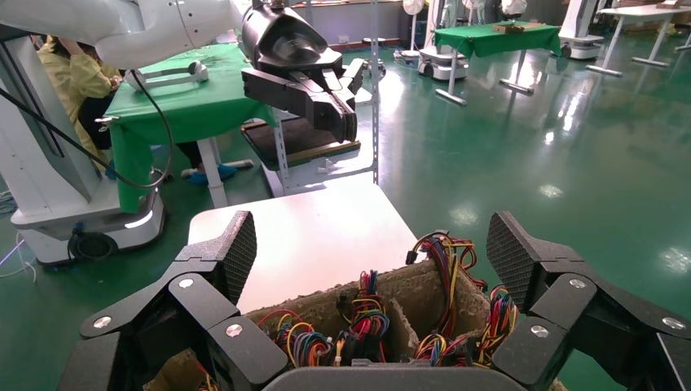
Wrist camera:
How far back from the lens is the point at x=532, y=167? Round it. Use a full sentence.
From the viewpoint of this photo, the point at x=532, y=167 is 273 cm away.
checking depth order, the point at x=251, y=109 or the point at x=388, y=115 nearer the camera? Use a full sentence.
Between the point at x=251, y=109 and the point at x=388, y=115, the lens is nearest to the point at x=251, y=109.
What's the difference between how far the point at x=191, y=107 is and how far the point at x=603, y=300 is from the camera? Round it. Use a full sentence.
Depth-wise, the point at x=191, y=107 exceeds the point at x=603, y=300 by 130 cm.
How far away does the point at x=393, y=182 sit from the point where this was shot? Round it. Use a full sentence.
The distance between the lens and the point at x=393, y=182 is 262 cm.
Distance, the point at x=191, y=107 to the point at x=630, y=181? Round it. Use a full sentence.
From the point at x=191, y=107 to the point at x=630, y=181 it is 288 cm.
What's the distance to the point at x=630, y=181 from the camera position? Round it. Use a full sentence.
The range from the camera to the point at x=630, y=181 is 253 cm.
